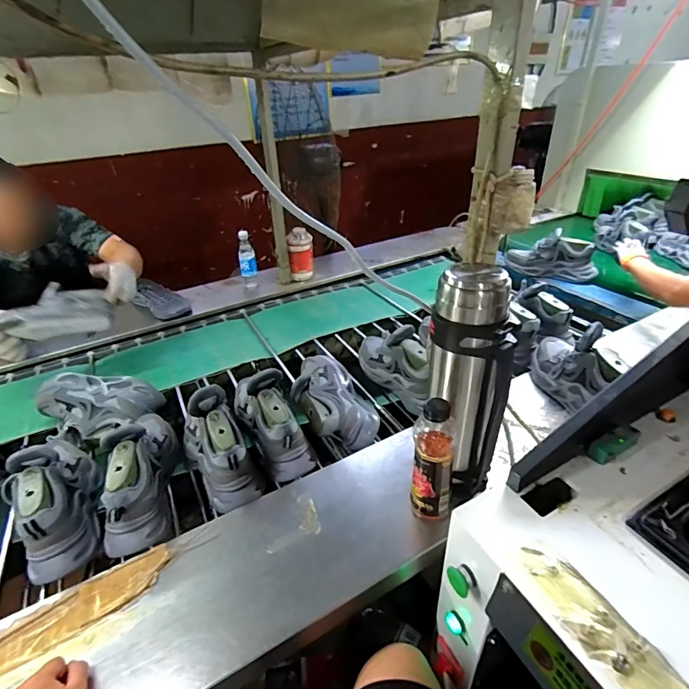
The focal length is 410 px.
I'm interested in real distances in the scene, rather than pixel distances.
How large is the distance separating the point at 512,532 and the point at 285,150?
1.585 meters

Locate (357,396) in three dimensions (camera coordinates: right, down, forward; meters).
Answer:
(0.029, 0.121, 0.944)

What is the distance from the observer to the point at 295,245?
4.812 feet

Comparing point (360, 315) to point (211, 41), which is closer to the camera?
point (211, 41)

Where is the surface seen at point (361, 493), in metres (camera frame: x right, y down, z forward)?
(0.032, 0.276, 0.755)

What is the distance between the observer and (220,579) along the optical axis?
626 mm

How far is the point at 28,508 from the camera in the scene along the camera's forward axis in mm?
617

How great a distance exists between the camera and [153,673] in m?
0.524

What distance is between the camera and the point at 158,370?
3.667 feet

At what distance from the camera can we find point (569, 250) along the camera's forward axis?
4.746 ft

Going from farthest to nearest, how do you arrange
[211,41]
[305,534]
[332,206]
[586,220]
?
1. [586,220]
2. [332,206]
3. [211,41]
4. [305,534]

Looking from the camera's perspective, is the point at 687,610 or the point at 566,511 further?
the point at 566,511

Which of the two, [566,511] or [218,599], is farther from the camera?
[218,599]

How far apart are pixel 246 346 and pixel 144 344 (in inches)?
12.89

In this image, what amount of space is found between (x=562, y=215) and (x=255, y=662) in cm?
220.3

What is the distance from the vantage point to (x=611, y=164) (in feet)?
6.229

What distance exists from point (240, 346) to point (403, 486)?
67.2 centimetres

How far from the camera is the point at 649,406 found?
67.8cm

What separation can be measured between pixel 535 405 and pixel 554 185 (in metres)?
1.666

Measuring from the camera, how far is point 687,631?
417 mm

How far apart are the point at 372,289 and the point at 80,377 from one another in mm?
1019

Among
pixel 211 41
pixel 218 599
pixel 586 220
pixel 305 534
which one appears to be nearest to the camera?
pixel 218 599

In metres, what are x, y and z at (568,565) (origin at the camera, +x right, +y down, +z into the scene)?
(0.263, 0.260, 0.479)
